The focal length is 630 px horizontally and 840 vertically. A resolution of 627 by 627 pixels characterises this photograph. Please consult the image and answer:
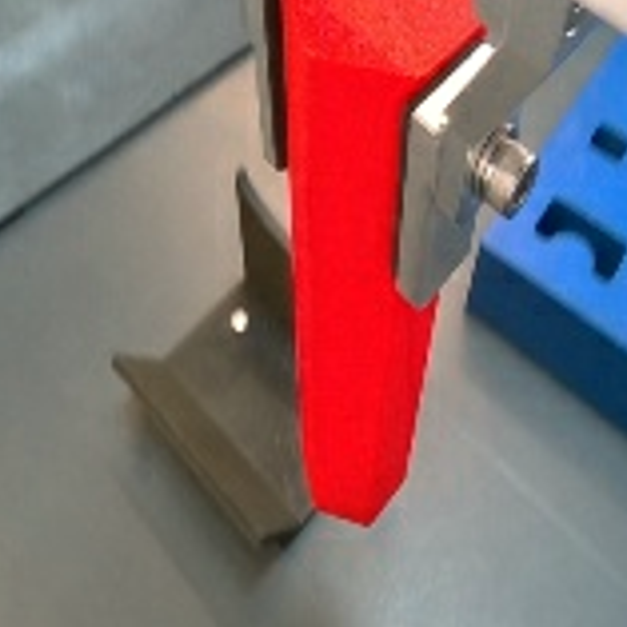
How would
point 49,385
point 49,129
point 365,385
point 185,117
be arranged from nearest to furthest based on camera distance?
1. point 365,385
2. point 49,385
3. point 49,129
4. point 185,117

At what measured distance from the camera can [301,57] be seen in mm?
120

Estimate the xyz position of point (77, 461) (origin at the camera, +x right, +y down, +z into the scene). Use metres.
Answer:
(-0.135, 0.064, 0.361)

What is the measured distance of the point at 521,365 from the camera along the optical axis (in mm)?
389

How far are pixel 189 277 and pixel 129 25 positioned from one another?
17.7cm

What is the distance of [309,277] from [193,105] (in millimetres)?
392

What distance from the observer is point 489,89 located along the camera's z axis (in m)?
0.105

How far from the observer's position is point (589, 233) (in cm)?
38.6

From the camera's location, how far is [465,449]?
36.3 cm

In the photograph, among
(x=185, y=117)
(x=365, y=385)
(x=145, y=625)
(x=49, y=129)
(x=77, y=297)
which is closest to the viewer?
(x=365, y=385)

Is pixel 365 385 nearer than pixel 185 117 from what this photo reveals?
Yes

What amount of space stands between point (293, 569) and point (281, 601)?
0.014m

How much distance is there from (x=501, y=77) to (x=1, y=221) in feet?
1.402

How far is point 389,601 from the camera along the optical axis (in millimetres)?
322

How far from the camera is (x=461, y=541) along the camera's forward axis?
1.103 feet

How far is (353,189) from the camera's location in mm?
131

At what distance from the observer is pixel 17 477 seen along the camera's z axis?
1.169 ft

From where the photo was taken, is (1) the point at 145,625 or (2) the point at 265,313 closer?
(1) the point at 145,625

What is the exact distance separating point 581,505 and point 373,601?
0.125 metres

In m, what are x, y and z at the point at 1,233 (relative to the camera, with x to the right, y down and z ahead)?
(-0.221, -0.043, 0.446)

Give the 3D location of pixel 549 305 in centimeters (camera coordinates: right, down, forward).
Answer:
(13.8, -0.4, 36.0)

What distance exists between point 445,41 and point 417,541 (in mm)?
257

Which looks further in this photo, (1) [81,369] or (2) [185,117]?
(2) [185,117]
